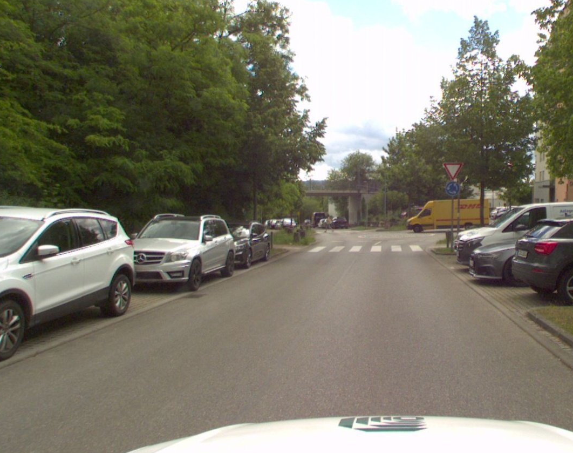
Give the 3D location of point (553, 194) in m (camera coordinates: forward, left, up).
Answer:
(63.06, -34.69, 4.11)

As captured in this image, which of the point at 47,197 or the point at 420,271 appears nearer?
the point at 420,271

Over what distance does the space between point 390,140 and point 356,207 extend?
11186 millimetres

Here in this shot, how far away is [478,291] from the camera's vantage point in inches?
396

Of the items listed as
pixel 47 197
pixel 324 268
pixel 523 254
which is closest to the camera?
pixel 523 254

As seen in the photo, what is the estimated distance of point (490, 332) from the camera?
666cm

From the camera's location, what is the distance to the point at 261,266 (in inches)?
705

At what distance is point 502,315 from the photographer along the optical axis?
7.81 meters

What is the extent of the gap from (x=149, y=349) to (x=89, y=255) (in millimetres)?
1982

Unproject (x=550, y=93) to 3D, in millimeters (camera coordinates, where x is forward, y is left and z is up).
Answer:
(6547, -3576, 1778)

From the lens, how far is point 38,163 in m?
17.3

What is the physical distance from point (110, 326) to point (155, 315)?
1012mm

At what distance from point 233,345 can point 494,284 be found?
6727 millimetres

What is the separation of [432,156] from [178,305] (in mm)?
15977

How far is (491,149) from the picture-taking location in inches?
801

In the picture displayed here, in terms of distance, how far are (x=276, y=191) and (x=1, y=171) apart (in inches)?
420

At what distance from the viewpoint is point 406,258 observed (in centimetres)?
1922

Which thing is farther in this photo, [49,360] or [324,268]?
[324,268]

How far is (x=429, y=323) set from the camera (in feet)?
24.5

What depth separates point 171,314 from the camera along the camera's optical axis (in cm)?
930

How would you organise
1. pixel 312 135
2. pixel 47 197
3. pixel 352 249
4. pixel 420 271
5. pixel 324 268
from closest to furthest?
1. pixel 420 271
2. pixel 324 268
3. pixel 47 197
4. pixel 312 135
5. pixel 352 249

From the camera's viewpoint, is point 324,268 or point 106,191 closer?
point 324,268

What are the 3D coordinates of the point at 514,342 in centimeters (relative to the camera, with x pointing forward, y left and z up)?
(614, -284, -142)
